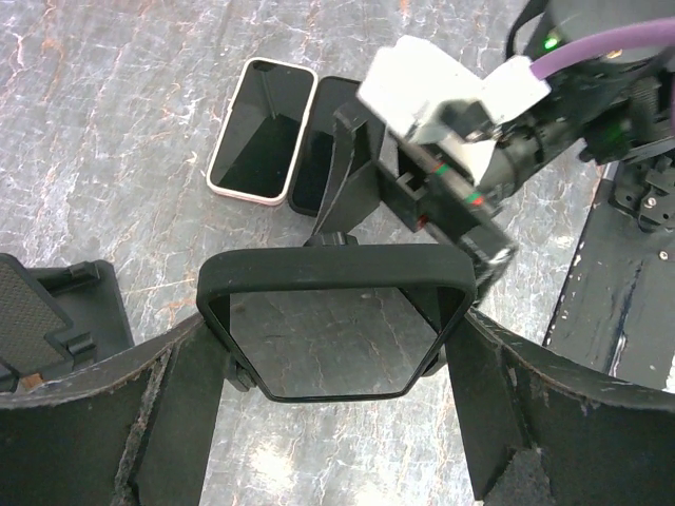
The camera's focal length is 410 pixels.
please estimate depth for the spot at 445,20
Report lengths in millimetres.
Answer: 464 mm from the camera.
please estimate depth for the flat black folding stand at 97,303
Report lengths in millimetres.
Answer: 346 mm from the camera.
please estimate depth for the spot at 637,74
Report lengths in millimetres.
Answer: 194 mm from the camera.
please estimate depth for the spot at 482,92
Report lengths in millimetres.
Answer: 170 mm from the camera.
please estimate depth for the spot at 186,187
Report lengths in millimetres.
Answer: 387 mm from the camera.
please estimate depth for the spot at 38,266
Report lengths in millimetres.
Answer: 357 mm from the camera.
